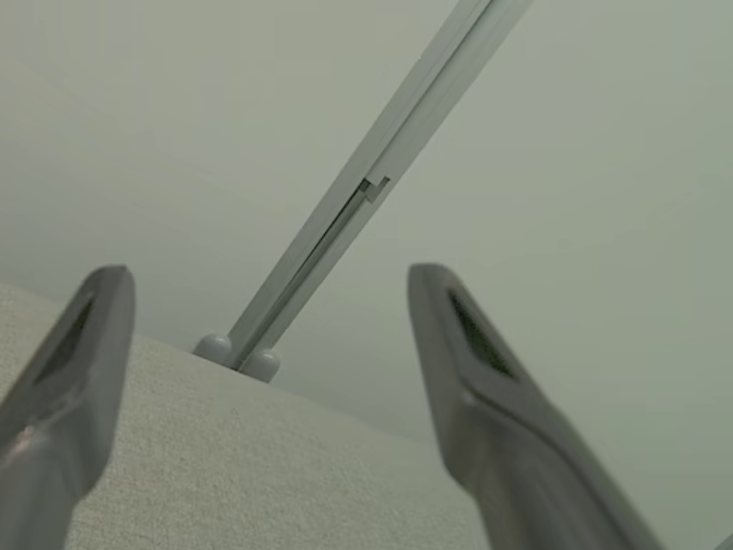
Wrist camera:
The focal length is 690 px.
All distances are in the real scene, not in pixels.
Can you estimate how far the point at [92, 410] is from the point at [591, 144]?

0.841m

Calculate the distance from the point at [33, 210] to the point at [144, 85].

0.175m

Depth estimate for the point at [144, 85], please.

0.644m

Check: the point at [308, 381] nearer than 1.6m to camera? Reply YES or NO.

YES

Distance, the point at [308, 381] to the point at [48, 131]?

0.453m

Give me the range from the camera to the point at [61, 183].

0.666m

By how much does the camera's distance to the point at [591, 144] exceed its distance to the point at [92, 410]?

0.767m

